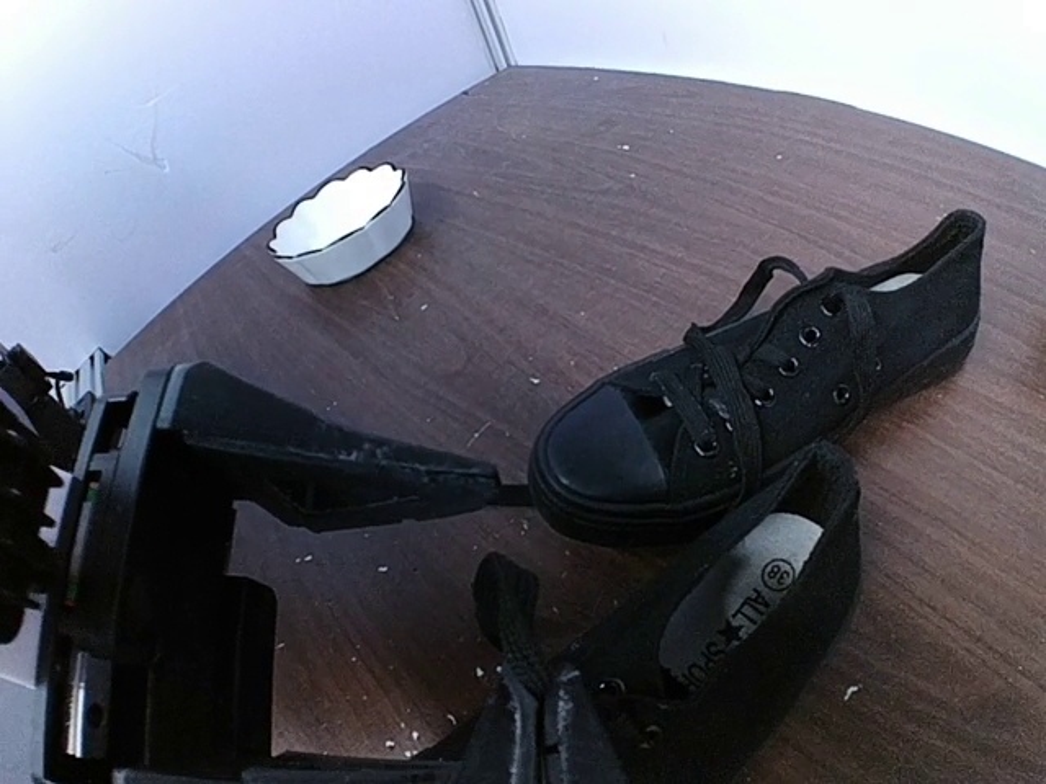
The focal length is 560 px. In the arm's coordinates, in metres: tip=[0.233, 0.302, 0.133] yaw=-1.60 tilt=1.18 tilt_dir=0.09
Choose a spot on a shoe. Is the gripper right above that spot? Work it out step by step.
Shoe: at (683, 432)
Going straight down, the gripper lands at: (632, 744)
Error right in the picture ~ 0.037 m
Error up in the picture ~ 0.106 m
Picture right, in the arm's axes = (cos(yaw), sin(yaw)) = (cos(-1.60), sin(-1.60)) = (-0.029, -1.000)
Picture up, in the arm's axes = (-sin(yaw), cos(yaw)) = (1.000, -0.029)
Move = error right * picture right + error up * picture up = 0.037 * (-0.029, -1.000) + 0.106 * (1.000, -0.029) = (0.105, -0.040) m
New position = tip + move = (0.233, 0.302) + (0.105, -0.040) = (0.338, 0.262) m
Length of the move = sqrt(0.105**2 + (-0.040)**2) = 0.112 m
Lined up (within 0.02 m)? 0.112 >= 0.02, so no
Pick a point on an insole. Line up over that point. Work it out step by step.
Insole: at (742, 588)
Going straight down, the gripper lands at: (632, 744)
Error right in the picture ~ 0.047 m
Error up in the picture ~ 0.042 m
Picture right, in the arm's axes = (cos(yaw), sin(yaw)) = (cos(-1.60), sin(-1.60)) = (-0.029, -1.000)
Picture up, in the arm's axes = (-sin(yaw), cos(yaw)) = (1.000, -0.029)
Move = error right * picture right + error up * picture up = 0.047 * (-0.029, -1.000) + 0.042 * (1.000, -0.029) = (0.041, -0.048) m
New position = tip + move = (0.233, 0.302) + (0.041, -0.048) = (0.274, 0.254) m
Length of the move = sqrt(0.041**2 + (-0.048)**2) = 0.063 m
Lined up to begin with (within 0.02 m)? 0.063 >= 0.02, so no
